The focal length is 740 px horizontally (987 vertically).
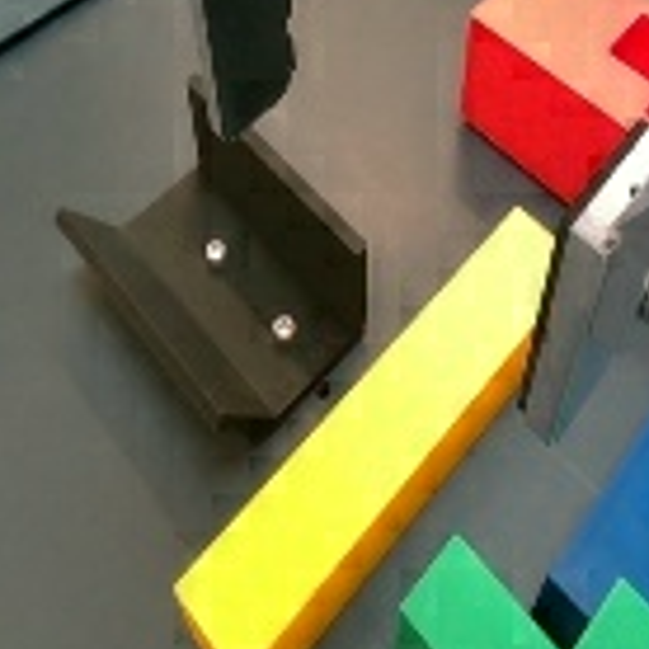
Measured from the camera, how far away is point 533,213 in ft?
1.278

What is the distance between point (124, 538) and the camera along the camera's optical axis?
1.022ft

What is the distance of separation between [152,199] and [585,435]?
0.789 ft

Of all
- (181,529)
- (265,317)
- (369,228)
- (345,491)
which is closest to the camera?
(345,491)

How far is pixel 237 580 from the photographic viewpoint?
26.2 cm

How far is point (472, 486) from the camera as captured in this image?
0.317m

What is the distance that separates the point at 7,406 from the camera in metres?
0.344

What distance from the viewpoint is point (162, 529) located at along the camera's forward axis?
1.027 ft

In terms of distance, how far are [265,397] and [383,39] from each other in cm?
21.0

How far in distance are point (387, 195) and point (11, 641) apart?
242 mm

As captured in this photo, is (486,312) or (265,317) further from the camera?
(265,317)

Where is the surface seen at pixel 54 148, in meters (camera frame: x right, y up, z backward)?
(-0.152, 0.074, -0.423)

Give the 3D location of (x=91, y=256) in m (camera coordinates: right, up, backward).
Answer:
(-0.104, 0.023, -0.335)

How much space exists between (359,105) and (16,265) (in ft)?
0.654

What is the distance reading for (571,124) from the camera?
365mm

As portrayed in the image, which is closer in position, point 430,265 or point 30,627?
point 30,627

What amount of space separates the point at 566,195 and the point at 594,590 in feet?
0.582

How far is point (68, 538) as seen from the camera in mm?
312

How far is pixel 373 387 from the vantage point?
0.978 ft

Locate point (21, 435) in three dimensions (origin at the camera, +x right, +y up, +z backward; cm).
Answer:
(-13.8, -3.8, -33.7)

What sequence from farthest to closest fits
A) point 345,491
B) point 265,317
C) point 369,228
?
point 369,228, point 265,317, point 345,491

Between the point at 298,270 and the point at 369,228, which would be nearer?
the point at 298,270

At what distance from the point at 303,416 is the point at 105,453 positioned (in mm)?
89
